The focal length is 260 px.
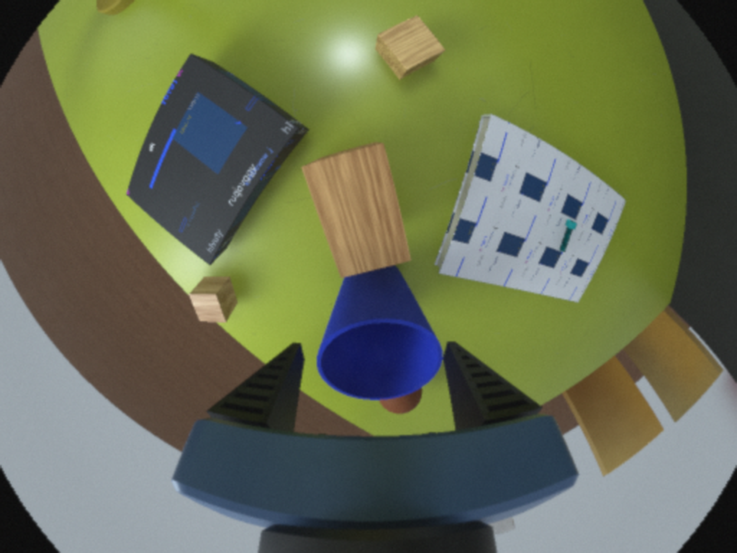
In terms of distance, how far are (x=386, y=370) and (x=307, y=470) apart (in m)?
0.155

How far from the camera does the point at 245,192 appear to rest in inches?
6.49

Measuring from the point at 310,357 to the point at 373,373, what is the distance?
0.423ft

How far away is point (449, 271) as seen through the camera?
22.6cm

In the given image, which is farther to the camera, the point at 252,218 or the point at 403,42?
the point at 252,218

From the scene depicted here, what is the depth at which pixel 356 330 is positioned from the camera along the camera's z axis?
0.233 metres

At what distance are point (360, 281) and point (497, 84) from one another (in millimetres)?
205

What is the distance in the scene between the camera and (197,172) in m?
0.153

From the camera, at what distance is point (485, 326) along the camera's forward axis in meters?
0.287

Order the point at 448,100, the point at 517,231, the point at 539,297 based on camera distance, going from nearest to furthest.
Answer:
the point at 448,100 < the point at 517,231 < the point at 539,297

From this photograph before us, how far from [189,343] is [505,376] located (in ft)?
5.497

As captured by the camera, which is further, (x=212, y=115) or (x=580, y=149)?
(x=580, y=149)

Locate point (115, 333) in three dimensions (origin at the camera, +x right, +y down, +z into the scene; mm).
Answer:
(-1996, 449, 1297)

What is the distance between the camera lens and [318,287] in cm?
25.1

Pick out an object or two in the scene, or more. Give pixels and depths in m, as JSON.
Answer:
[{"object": "book", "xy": [527, 216], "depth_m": 0.199}, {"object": "cup", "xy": [377, 346], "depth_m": 0.225}, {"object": "block", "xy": [359, 209], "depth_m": 0.143}, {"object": "cube", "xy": [408, 46], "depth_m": 0.120}, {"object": "bolt", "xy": [566, 234], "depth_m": 0.201}, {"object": "box", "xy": [210, 156], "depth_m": 0.148}]

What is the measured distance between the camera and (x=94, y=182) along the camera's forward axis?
0.749 metres

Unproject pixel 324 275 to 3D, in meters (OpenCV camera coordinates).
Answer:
(-0.042, -0.001, 0.245)

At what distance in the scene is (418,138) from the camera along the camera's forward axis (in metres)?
0.183
